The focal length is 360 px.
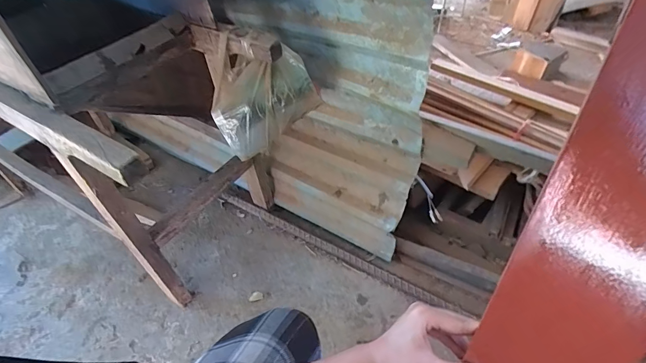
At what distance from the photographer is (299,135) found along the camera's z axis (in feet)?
3.191

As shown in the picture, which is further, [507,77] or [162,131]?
[162,131]

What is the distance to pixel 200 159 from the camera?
126.6 cm

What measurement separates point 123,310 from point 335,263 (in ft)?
1.818

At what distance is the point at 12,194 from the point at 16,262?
0.320m

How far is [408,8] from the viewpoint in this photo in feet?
1.938

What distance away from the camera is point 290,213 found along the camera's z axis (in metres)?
1.063

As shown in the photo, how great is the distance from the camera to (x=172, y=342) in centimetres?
84.9

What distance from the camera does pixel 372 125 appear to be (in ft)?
2.710

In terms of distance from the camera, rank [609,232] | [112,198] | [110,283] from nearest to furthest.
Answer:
[609,232] < [112,198] < [110,283]

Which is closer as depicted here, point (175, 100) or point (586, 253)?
point (586, 253)

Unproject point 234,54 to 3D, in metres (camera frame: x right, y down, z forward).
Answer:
(-0.177, -0.252, 0.721)

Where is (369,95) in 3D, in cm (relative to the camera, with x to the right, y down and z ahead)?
(9.9, -18.2, 76.9)

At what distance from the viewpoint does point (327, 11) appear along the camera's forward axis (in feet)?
2.336

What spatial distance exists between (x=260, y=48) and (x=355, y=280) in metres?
0.589

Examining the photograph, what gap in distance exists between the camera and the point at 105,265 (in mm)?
1035

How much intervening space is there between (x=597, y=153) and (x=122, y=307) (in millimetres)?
1044

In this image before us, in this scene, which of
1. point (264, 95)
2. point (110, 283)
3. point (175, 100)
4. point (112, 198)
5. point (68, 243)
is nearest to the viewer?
point (112, 198)

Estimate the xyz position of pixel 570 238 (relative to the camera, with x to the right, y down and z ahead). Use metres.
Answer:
(0.168, 0.038, 0.246)

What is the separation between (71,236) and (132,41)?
30.70 inches

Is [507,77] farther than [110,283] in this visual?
Yes

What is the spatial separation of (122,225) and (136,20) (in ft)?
1.459

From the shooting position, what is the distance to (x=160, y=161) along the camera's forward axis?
4.495ft
